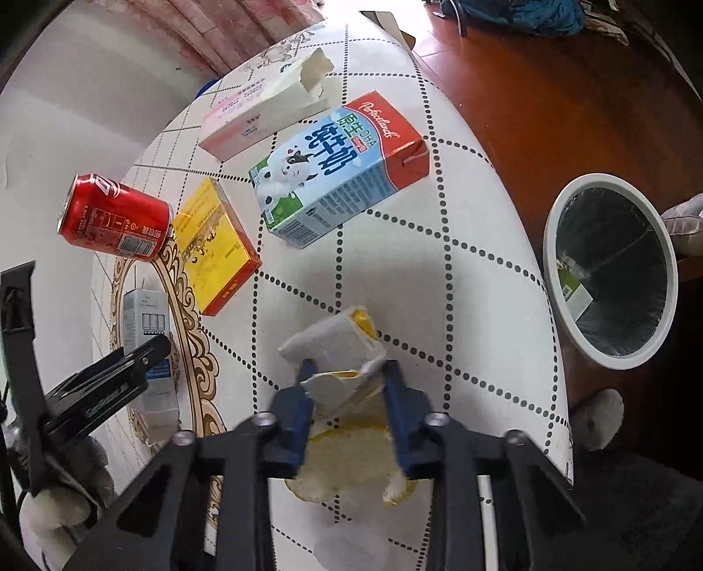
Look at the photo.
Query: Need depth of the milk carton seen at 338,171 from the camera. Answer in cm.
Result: Approximately 11.3 cm.
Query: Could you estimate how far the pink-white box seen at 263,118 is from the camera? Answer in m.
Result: Roughly 0.155 m from the viewpoint.
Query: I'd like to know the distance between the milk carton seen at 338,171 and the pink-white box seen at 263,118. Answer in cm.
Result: roughly 9.9 cm
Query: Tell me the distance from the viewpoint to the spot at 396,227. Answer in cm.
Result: It's 13.3 cm away.
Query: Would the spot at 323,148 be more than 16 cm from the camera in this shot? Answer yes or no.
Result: no
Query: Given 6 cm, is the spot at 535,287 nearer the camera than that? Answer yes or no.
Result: no
